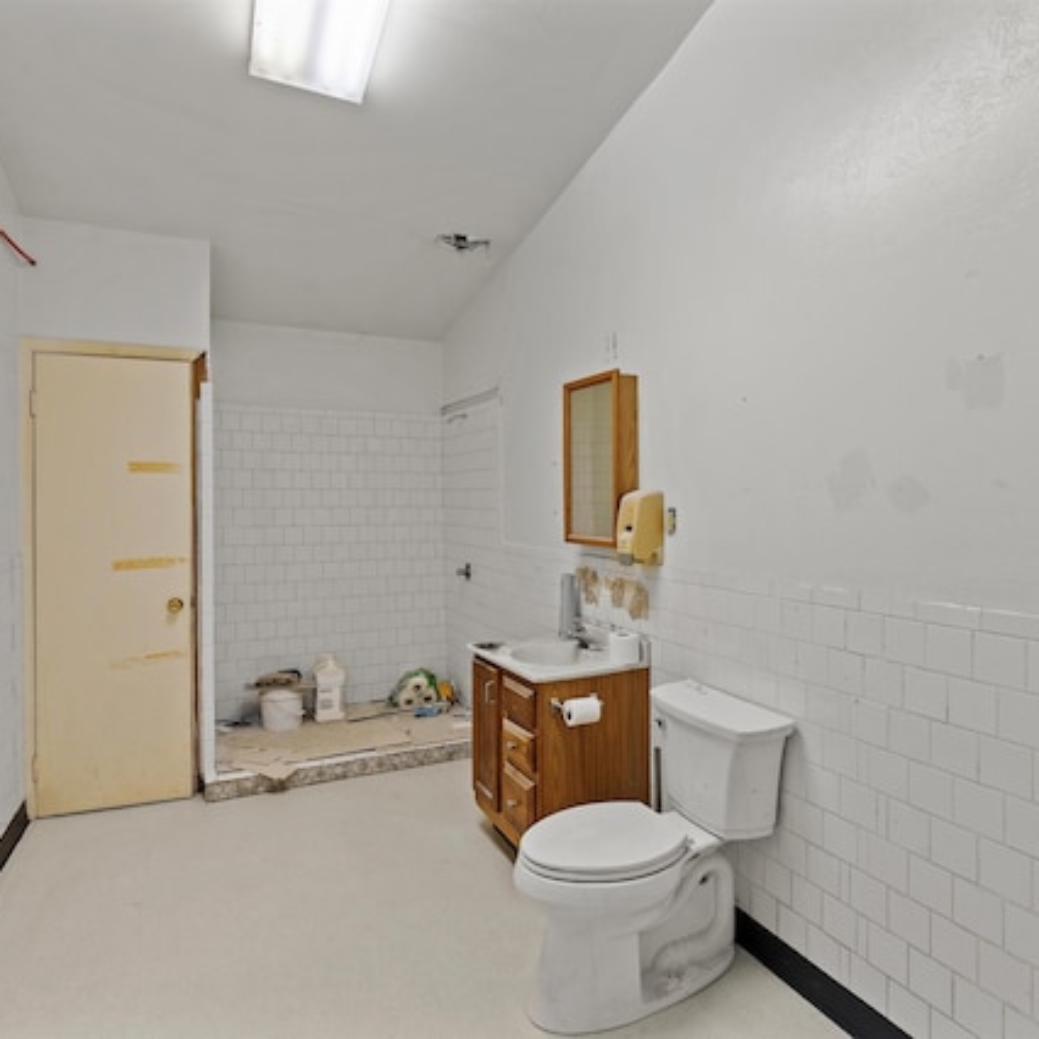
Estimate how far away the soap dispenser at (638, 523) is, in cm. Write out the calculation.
Endpoints: (640, 490), (641, 565)
True size ≈ 27.6 cm
Apparent size = √((641 - 640)² + (565 - 490)²) = 75 px
Focal length ≈ 700 px
Depth = focal length × true size / apparent size = 700 × 27.6 / 75 = 257.6 cm
